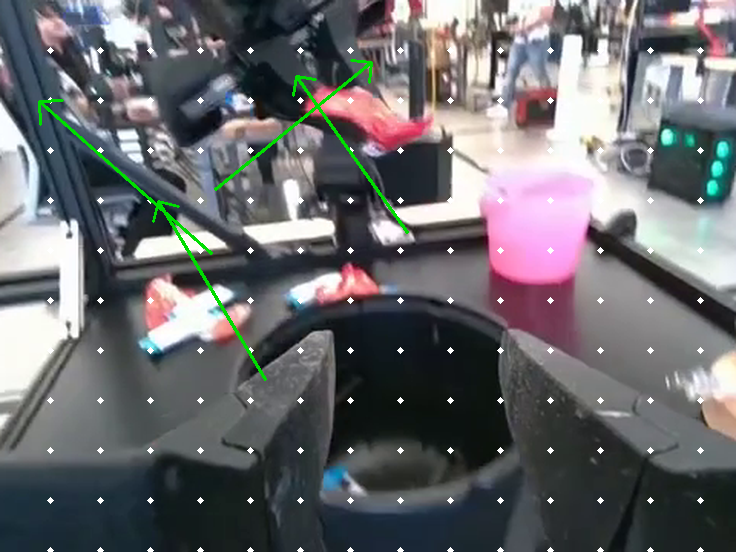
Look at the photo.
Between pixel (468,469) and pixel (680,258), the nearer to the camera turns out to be pixel (468,469).
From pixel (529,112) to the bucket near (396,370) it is 542 cm.
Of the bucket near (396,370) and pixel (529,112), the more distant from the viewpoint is pixel (529,112).
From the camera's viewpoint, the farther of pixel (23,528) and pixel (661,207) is pixel (661,207).
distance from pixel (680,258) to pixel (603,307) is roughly 234 cm
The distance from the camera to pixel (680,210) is 308 cm.
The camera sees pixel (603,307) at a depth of 58 cm.
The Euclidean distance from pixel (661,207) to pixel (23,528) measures 367 cm.
